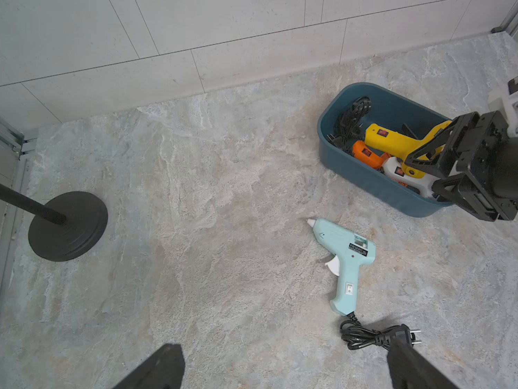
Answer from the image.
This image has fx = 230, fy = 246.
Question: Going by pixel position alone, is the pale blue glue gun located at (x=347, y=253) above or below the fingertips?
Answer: above

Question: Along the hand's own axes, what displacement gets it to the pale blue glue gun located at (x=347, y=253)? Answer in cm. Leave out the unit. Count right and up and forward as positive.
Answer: (+8.7, -10.6, +21.6)

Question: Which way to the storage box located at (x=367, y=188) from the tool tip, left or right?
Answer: right

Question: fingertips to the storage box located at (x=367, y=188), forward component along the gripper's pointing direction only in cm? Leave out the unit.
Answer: 30.4

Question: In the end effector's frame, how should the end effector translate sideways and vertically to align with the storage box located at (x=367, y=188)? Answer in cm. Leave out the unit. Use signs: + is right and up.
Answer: (+13.3, -4.6)

